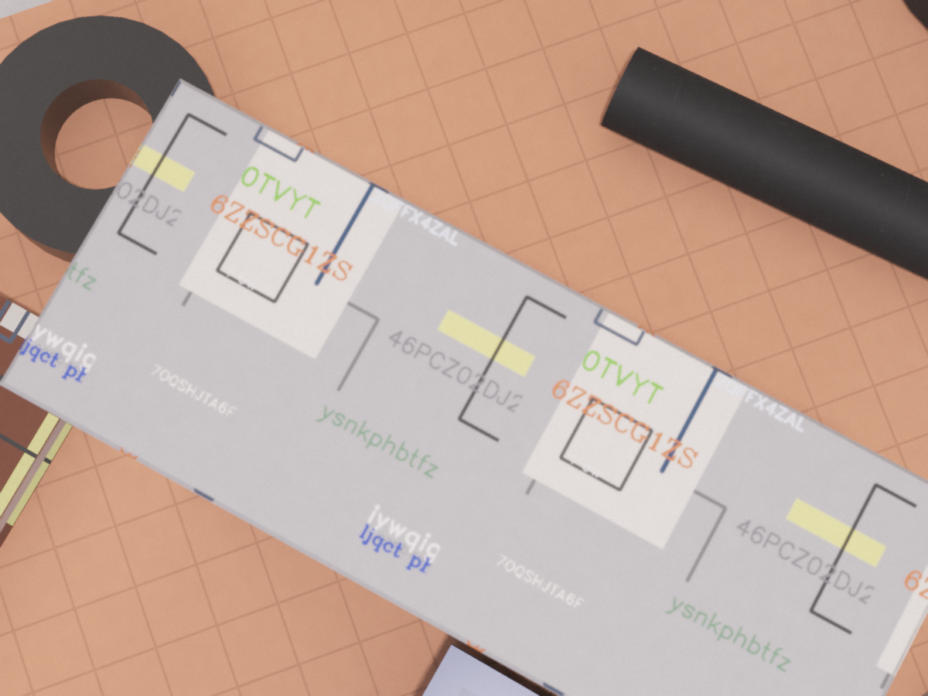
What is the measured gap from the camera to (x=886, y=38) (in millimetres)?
547

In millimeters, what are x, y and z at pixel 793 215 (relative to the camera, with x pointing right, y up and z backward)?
(94, 38, -528)

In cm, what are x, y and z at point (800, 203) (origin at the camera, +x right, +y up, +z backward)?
(9.4, 4.1, -52.0)

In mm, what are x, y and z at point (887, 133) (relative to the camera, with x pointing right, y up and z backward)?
(124, 63, -543)

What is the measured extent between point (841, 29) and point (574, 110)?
83 millimetres

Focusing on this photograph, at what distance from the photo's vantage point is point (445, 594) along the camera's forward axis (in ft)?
1.031

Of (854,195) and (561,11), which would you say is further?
(561,11)

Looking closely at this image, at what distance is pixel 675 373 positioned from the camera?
1.050ft

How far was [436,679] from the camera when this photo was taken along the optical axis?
482 mm

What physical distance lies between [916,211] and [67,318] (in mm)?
275

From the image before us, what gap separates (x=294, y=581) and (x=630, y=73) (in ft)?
0.562

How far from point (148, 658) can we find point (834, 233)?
22.7 centimetres

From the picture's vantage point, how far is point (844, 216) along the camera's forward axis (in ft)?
1.697

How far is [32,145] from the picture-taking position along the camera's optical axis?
52.3cm

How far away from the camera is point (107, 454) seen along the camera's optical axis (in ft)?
1.734

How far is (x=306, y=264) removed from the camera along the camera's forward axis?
12.71 inches

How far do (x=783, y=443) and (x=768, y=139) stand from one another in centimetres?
21.4

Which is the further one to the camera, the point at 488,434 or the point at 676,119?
the point at 676,119

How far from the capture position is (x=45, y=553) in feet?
1.719

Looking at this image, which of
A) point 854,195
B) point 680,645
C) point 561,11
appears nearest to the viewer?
point 680,645

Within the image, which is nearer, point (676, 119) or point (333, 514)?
point (333, 514)

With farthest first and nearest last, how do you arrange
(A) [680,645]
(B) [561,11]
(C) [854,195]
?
(B) [561,11], (C) [854,195], (A) [680,645]

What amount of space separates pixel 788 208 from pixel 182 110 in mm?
242
